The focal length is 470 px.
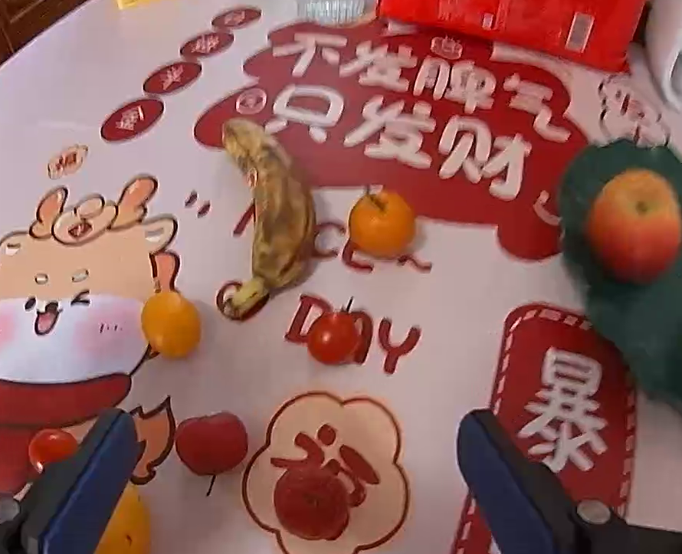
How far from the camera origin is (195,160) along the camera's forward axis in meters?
0.330

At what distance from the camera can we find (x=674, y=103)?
39.7 centimetres

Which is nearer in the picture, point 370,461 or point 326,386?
point 370,461

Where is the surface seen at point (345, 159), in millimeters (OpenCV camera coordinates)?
(4, -84, 330)

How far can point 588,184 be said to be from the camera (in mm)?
294

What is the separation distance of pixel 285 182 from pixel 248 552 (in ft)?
0.662

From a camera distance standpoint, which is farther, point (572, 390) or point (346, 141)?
point (346, 141)

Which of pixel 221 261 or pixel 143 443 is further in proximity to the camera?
pixel 221 261

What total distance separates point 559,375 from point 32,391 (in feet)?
1.000

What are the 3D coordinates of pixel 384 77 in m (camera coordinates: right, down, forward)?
(0.041, -0.179, 0.393)

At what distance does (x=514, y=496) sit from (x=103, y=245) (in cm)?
28.8

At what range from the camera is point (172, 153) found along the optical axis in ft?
1.098

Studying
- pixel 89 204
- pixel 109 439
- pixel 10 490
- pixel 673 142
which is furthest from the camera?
pixel 673 142

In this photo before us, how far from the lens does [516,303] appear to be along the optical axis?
10.50 inches

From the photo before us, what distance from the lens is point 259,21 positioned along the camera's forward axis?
1.513ft

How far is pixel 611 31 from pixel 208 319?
47.5cm

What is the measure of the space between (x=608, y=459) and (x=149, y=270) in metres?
0.293

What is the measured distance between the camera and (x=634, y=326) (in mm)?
245

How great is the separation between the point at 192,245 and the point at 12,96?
0.351 m

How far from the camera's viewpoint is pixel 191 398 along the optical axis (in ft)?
0.757

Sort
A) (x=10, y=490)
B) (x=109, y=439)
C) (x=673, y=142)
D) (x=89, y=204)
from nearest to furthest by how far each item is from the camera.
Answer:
(x=109, y=439), (x=10, y=490), (x=89, y=204), (x=673, y=142)

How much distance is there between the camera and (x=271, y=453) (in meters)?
0.217

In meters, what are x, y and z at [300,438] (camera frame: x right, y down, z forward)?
(-0.019, 0.080, 0.221)
